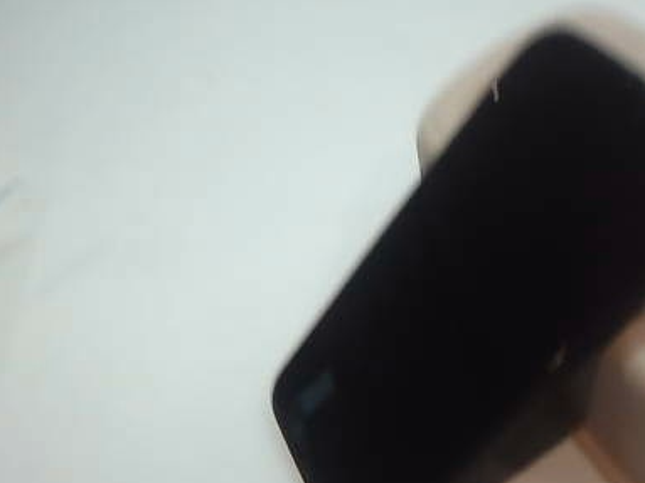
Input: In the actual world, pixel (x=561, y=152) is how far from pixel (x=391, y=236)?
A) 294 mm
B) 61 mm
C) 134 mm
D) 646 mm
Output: B
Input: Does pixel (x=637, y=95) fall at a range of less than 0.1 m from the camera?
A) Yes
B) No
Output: B
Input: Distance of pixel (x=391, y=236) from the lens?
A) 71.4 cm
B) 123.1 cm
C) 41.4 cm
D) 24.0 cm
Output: D
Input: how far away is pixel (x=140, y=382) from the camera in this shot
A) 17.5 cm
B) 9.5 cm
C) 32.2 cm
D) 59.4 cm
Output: C
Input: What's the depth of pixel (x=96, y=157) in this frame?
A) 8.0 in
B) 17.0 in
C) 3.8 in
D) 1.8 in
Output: B
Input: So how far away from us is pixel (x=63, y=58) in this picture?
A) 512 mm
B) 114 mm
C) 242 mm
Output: A
